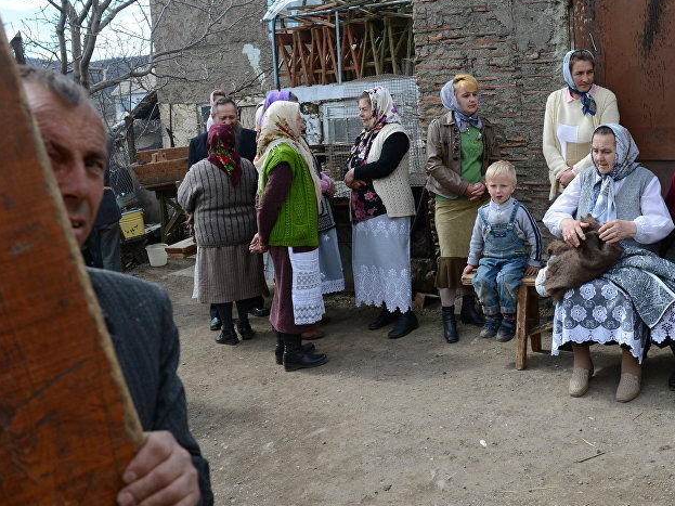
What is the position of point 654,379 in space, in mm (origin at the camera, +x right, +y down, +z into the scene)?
(2059, 823, 4875)

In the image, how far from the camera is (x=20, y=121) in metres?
0.86

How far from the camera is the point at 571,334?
4.83 metres

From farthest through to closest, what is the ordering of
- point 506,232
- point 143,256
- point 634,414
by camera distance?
1. point 143,256
2. point 506,232
3. point 634,414

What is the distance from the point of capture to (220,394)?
5.69 metres

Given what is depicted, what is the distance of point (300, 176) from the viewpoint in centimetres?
585

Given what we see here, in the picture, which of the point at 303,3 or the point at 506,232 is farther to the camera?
the point at 303,3

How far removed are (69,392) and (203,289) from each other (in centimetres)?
588

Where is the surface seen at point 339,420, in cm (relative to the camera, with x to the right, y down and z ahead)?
(2, 106, 492)

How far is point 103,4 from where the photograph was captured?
25.6 ft

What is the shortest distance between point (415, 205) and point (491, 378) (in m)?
2.64

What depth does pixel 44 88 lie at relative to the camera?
1244 millimetres

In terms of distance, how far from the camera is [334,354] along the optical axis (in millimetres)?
6309

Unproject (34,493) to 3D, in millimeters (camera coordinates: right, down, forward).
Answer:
(-324, 258, 862)

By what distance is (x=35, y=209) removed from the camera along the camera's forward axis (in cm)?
87

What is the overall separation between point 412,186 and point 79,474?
6706 millimetres

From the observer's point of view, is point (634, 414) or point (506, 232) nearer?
point (634, 414)

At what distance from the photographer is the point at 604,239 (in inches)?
185

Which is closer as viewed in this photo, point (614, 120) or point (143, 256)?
point (614, 120)

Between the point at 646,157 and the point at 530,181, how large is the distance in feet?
3.07

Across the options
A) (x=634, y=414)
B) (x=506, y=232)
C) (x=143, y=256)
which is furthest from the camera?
(x=143, y=256)

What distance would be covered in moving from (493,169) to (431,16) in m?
1.64

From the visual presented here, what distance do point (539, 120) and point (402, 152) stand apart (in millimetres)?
1151
